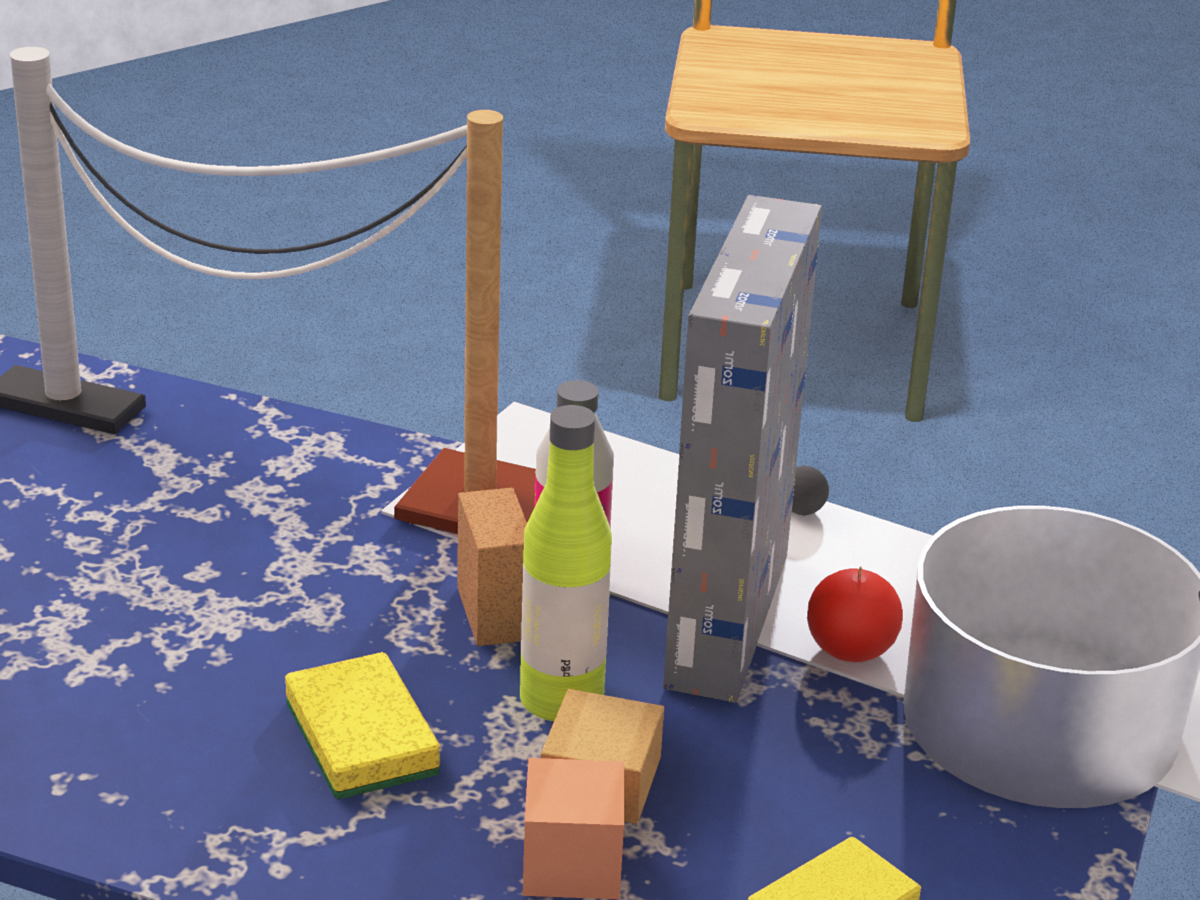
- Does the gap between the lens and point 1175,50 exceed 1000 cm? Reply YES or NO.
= NO
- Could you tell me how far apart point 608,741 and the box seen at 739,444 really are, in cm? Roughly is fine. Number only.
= 21
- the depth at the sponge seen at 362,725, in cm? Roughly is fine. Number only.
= 150
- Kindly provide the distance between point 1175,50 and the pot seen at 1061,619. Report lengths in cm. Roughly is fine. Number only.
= 344
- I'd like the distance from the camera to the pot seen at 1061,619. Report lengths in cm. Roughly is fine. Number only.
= 164
